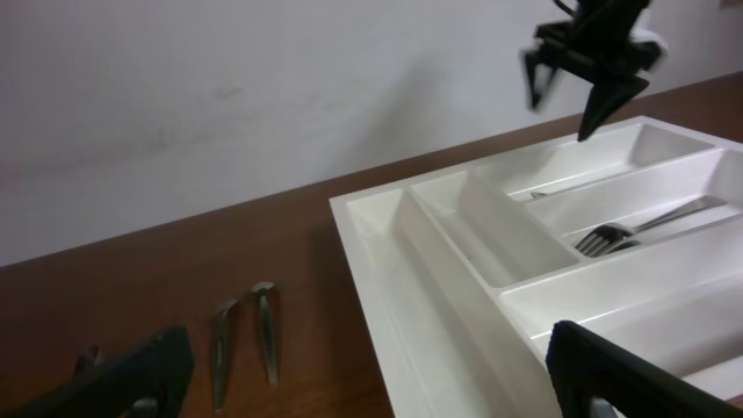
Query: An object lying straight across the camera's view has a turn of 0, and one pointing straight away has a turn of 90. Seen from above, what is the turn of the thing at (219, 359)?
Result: Around 77 deg
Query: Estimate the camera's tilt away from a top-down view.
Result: Around 61 deg
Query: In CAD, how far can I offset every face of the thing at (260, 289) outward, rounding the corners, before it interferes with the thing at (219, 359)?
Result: Around 18 mm
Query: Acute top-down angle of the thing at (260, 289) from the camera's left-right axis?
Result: Around 76 deg
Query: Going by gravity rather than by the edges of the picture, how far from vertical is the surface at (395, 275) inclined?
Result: Around 89 deg
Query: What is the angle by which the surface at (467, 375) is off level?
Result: Around 0 deg
